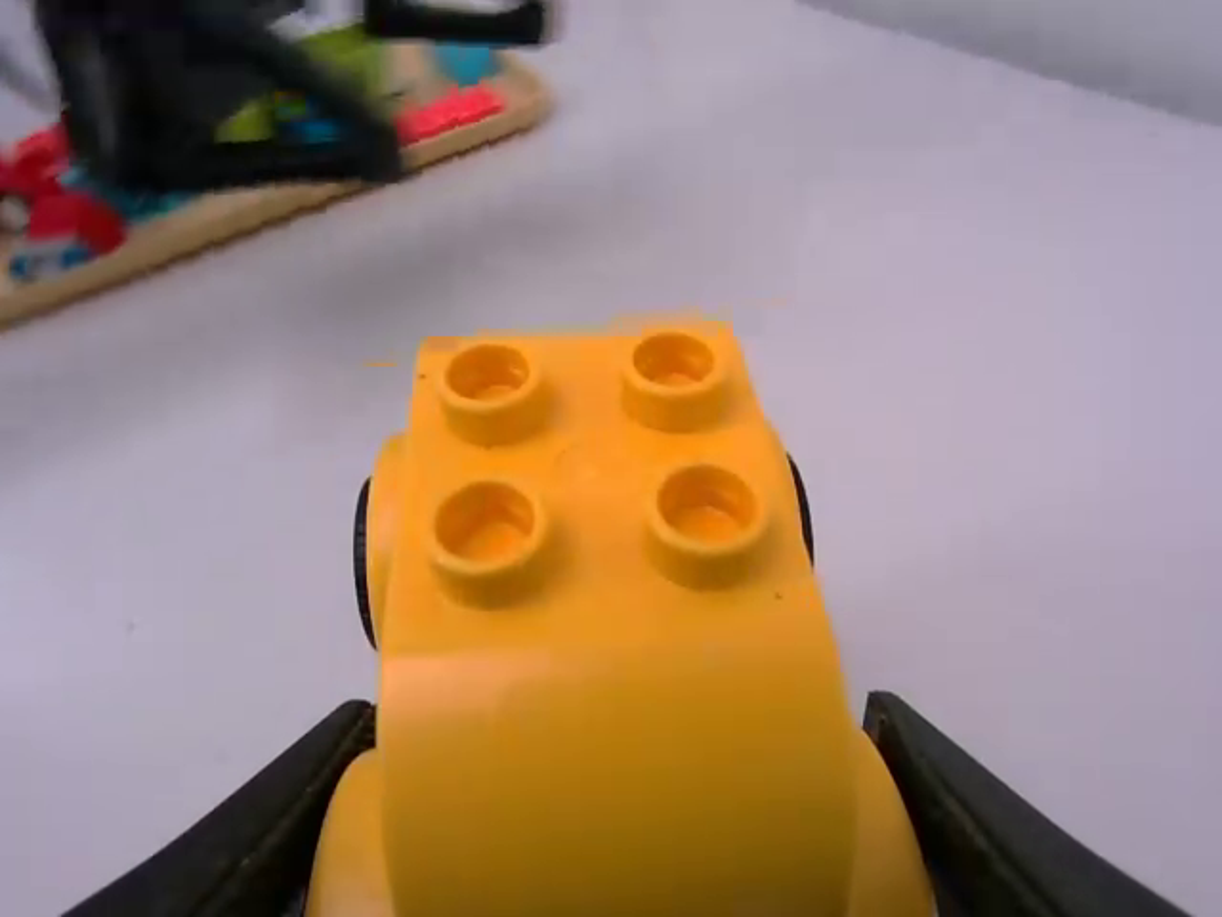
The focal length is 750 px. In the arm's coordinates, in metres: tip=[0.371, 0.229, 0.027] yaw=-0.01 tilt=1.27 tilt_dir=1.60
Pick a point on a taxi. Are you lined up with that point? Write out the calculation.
Taxi: at (611, 631)
Spot straight below the gripper: (618, 741)
Offset right in the image ≈ 0.005 m
Offset up in the image ≈ -0.009 m (as if seen from straight overhead; perspective puts the point's pixel above the landing spot)
Image right, in the arm's axes = (cos(yaw), sin(yaw)) = (cos(-0.01), sin(-0.01)) = (1.000, -0.010)
Image up, in the arm's axes = (-sin(yaw), cos(yaw)) = (0.010, 1.000)
Move = offset right * image right + offset up * image up = 0.005 * (1.000, -0.010) + (-0.009) * (0.010, 1.000) = (0.005, -0.009) m
Goal = tip + move = (0.371, 0.229) + (0.005, -0.009) = (0.376, 0.220) m
Distance to move = sqrt(0.005^2 + (-0.009)^2) = 0.010 m
Lined up (within 0.02 m)? 0.010 < 0.02, so yes
